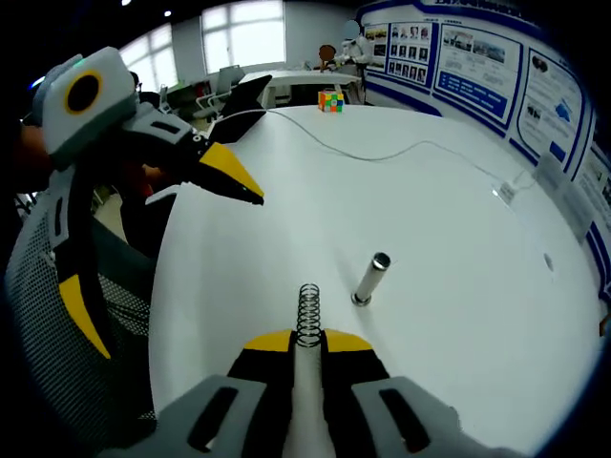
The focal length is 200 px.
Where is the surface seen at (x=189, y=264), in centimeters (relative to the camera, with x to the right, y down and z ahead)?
(-12.0, 3.0, 17.5)

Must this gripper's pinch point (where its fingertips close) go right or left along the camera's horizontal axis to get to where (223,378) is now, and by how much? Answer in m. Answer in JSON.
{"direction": "left", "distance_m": 0.033}

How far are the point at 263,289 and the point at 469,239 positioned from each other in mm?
246

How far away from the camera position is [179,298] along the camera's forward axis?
0.498 feet

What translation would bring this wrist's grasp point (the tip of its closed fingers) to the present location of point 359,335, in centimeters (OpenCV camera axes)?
(3.4, 1.5, 1.2)

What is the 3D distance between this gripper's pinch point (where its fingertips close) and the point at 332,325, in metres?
0.023

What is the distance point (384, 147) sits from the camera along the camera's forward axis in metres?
0.338

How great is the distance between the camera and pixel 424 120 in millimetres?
524

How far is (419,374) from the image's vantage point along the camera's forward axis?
111mm

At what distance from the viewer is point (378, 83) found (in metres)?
2.726

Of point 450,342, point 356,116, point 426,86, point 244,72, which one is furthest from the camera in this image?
point 244,72

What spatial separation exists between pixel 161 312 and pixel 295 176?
0.752ft

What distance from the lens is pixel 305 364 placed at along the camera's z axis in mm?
124

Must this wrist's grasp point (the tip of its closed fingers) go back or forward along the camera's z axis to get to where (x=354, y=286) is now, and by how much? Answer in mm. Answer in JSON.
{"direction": "forward", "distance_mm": 38}

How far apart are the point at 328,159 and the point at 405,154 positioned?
0.157 m

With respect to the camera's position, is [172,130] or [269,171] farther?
[269,171]

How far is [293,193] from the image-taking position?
0.796ft

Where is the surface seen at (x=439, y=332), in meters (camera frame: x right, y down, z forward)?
(0.112, 0.084, 0.131)

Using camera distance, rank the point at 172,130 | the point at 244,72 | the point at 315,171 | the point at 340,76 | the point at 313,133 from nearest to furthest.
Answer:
the point at 172,130, the point at 315,171, the point at 313,133, the point at 340,76, the point at 244,72

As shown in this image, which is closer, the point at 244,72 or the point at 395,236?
the point at 395,236

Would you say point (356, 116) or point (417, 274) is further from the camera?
point (356, 116)

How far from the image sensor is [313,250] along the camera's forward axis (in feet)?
0.618

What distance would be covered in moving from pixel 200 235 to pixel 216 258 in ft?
0.134

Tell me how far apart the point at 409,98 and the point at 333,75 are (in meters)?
1.567

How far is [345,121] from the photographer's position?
1.401ft

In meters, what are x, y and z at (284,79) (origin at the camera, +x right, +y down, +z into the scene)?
(-0.218, -1.403, 1.413)

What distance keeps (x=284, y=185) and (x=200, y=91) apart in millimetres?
4093
